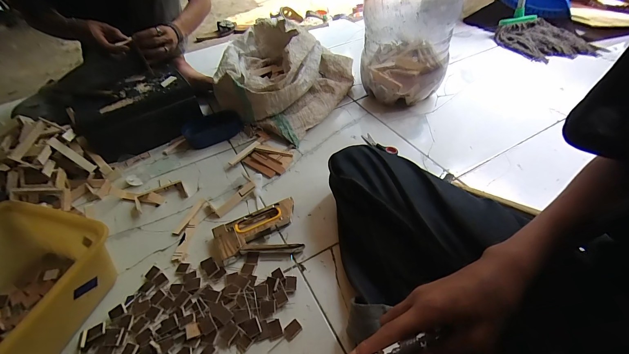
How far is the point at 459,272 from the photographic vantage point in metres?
0.306

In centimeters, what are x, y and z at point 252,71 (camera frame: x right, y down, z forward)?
(-21.7, -36.6, 99.4)

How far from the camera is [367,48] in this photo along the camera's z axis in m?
0.810

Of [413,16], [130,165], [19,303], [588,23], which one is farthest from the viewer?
[588,23]

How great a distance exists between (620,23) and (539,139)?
788mm

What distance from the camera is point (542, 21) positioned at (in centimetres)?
105.8

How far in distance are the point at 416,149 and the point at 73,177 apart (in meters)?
0.850

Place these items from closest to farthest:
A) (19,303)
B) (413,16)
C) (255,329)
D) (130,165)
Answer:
(255,329)
(19,303)
(413,16)
(130,165)

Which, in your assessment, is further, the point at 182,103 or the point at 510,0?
the point at 510,0

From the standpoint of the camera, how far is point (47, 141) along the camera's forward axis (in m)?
0.644

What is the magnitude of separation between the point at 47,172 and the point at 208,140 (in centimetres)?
34.8

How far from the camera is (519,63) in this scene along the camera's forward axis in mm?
965

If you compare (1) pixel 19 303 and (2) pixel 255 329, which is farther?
(1) pixel 19 303

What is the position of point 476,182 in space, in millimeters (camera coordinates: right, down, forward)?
(356, 11, 629)

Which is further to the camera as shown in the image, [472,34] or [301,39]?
[472,34]

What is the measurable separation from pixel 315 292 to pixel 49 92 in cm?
88.6

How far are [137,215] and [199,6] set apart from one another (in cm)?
79.2

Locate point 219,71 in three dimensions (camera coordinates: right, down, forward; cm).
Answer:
(-27.9, -30.9, 83.9)

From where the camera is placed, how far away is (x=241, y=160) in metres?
0.730

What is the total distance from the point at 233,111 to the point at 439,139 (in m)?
0.553

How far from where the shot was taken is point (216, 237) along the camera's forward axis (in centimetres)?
55.0

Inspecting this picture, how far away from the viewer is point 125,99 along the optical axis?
0.718m

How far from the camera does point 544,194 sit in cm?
58.6
